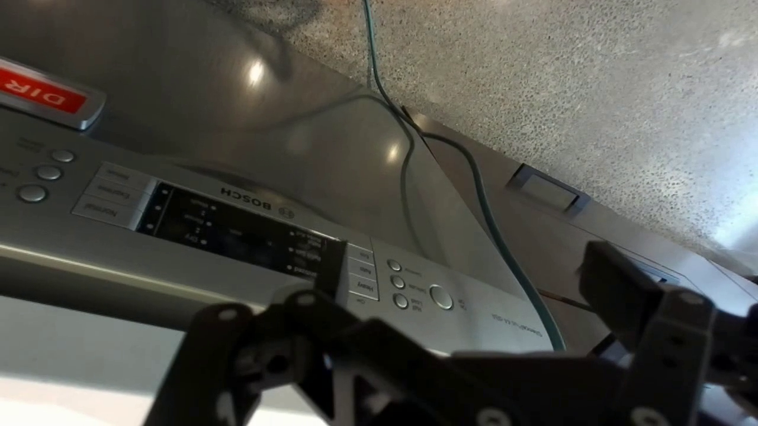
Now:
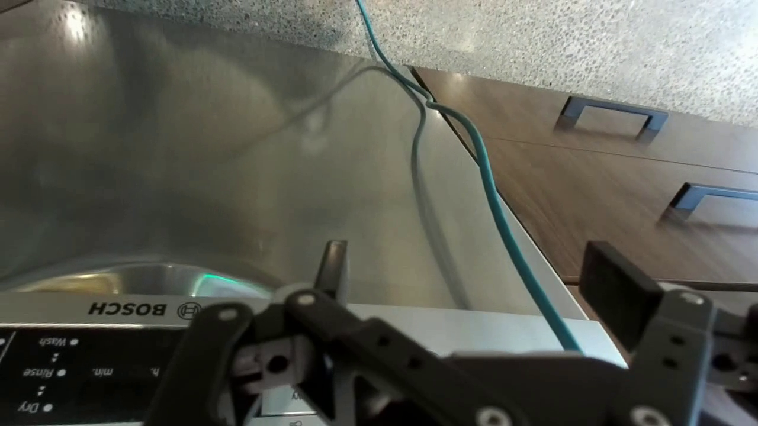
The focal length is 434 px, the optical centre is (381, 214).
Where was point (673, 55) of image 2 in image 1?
[599, 156]
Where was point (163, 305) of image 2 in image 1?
[268, 204]
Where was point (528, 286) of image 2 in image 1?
[509, 261]
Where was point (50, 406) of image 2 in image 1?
[206, 241]
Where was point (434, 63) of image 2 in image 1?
[418, 108]
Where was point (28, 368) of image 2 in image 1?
[187, 214]
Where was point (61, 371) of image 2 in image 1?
[208, 223]
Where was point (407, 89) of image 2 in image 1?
[399, 120]
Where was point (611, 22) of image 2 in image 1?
[560, 117]
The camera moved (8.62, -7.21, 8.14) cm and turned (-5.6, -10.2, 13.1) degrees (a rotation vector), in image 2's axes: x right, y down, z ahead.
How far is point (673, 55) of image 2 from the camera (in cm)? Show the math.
Match in image 1: (599, 156)
Lens distortion: small
With the camera's turn undone = (599, 156) rotated by (5.6, 10.2, -13.1) degrees = (685, 38)
Shift in y = 38 - 55 = -17 px
Pixels from centre = 38 - 214 = -176 px
Depth = (focal length × move down - pixels from centre × move ahead) / shift = (434 × (-7.21) - (-176) × 8.14) / (-17) = (-3129.14 - (-1432.64)) / (-17) = -1696.5 / (-17) = 99.8 cm
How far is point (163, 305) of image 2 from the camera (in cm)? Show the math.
Match in image 1: (268, 204)
Lens distortion: small
With the camera's turn undone = (268, 204) rotated by (5.6, 10.2, -13.1) degrees = (343, 179)
Shift in x = 343 - 163 = 180 px
Pixels from centre = 343 - 381 = -38 px
Depth = (focal length × move right - pixels from centre × move ahead) / shift = (434 × 8.62 - (-38) × 8.14) / 180 = (3741.08 - (-309.32)) / 180 = 4050.4 / 180 = 22.5 cm
